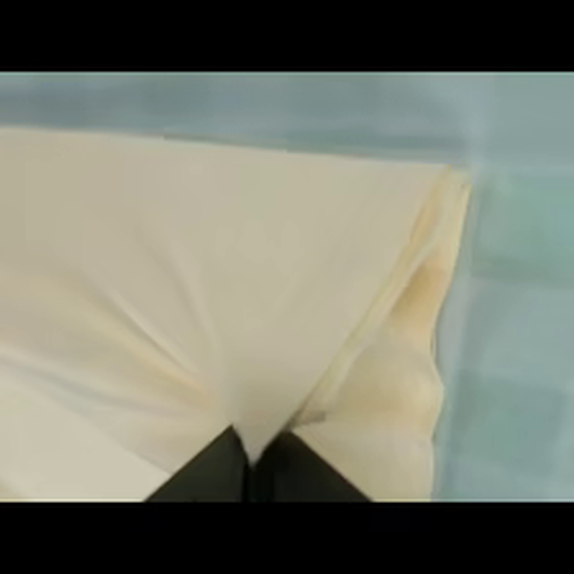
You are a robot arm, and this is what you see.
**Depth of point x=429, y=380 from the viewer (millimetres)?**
249

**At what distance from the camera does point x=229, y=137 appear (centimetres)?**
26.7

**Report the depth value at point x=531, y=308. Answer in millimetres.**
223

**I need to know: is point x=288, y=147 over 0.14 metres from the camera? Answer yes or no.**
yes

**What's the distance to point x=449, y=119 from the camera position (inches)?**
8.5

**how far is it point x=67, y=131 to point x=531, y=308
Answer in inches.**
9.6

